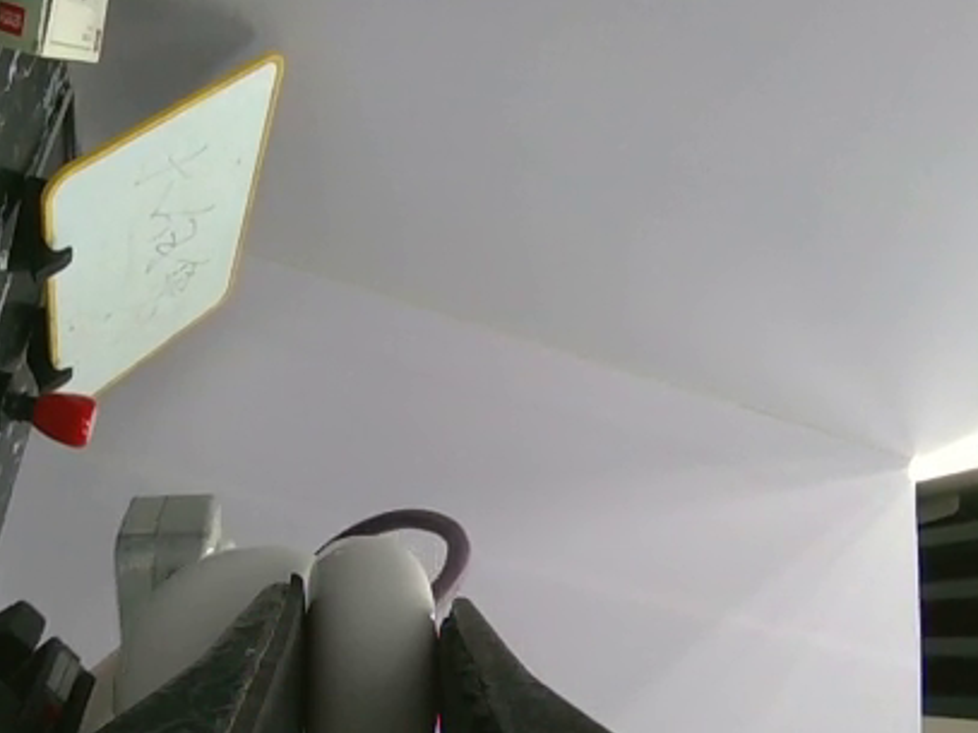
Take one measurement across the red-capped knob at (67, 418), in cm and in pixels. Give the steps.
True size ≈ 3.9 cm
Opposite edges: (35, 410), (91, 424)
Size in pixels = √((91 − 35)² + (424 − 410)²) = 58 px
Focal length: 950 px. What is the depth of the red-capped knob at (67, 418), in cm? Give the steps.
Depth = focal length × true size ÷ size in pixels = 950 × 3.9 ÷ 58 = 63.9 cm
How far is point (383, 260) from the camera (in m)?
0.904
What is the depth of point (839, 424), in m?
1.044
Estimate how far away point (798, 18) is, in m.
0.543
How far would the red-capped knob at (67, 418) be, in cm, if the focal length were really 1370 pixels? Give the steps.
Depth = focal length × true size ÷ size in pixels = 1370 × 3.9 ÷ 58 = 92.1 cm
